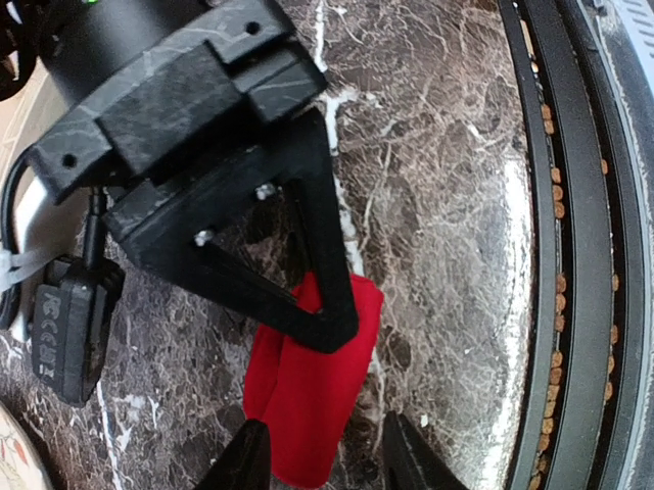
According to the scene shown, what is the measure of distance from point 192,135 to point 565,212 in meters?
0.154

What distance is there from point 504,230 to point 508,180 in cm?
2.4

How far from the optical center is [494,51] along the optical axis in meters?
0.158

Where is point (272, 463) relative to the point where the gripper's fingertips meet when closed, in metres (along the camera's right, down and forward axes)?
(-0.020, 0.034, 0.029)

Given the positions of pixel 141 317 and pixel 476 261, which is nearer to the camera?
pixel 476 261

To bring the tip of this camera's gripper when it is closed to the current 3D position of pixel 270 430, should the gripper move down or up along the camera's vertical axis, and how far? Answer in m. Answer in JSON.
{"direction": "down", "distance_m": 0.021}

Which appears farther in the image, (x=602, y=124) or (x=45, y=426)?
(x=45, y=426)

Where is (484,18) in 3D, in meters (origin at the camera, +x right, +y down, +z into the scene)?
(0.100, -0.137, 0.164)

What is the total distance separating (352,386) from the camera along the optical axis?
0.416ft

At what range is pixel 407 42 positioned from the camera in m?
0.174

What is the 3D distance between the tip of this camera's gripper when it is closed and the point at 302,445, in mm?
37

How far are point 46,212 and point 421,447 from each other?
11.7cm

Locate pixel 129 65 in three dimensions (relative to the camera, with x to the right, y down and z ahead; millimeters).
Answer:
(-37, -35, 55)

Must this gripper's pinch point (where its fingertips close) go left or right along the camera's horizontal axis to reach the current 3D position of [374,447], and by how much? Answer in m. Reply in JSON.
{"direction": "right", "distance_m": 0.022}

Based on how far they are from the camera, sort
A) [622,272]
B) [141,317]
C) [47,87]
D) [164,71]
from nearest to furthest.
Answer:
[164,71] < [622,272] < [141,317] < [47,87]

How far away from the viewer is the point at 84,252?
97mm

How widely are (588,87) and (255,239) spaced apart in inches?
7.81

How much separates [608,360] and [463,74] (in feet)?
0.517

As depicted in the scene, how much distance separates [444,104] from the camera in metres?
0.159

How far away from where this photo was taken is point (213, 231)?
9.2 centimetres

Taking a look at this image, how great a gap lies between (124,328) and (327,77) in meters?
0.187

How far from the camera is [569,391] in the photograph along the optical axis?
0.374 feet

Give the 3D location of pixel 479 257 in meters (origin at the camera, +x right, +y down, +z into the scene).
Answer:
(0.069, 0.005, 0.139)

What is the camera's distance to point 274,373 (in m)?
0.142

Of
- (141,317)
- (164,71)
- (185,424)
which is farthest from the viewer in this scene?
(141,317)

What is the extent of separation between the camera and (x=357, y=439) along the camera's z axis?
0.135 meters

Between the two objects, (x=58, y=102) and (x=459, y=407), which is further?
(x=58, y=102)
